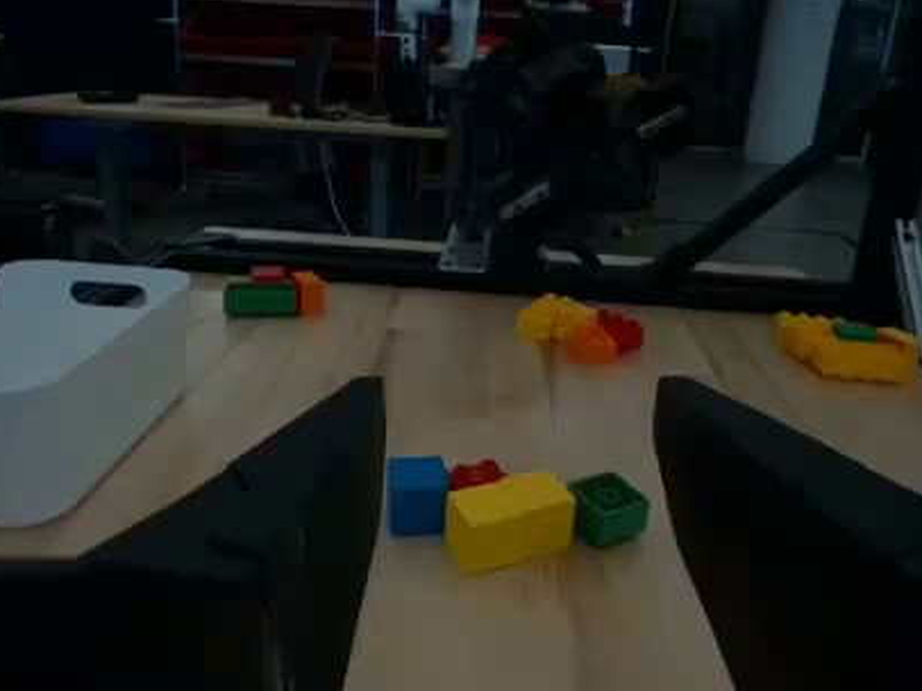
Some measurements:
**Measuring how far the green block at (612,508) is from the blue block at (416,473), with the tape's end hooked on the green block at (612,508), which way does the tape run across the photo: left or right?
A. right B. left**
B.

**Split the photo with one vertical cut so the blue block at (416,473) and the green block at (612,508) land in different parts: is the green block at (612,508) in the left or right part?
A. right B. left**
A.

